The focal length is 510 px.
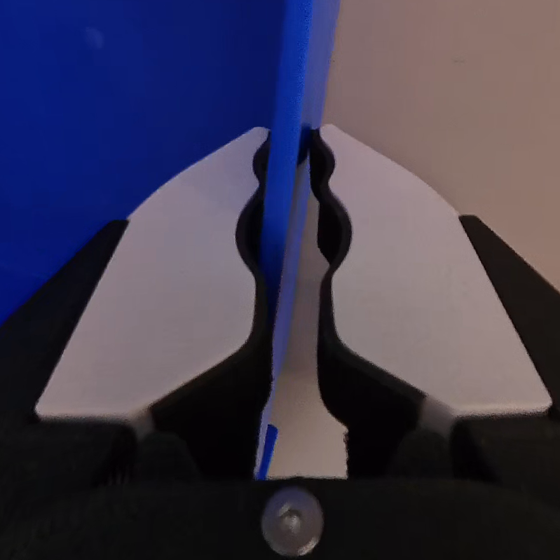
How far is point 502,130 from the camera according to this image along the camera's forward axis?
0.535 feet

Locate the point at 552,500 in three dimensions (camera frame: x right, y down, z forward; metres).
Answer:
(0.030, 0.023, 0.061)

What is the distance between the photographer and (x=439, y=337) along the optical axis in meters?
0.076

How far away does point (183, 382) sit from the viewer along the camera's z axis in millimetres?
72

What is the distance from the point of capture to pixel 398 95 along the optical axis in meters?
0.166

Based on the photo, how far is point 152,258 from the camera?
0.294 feet

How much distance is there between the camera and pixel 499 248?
0.089m

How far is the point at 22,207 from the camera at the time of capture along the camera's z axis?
0.245 meters

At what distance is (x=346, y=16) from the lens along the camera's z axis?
0.154 m

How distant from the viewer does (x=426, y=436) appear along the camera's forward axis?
6.6 cm
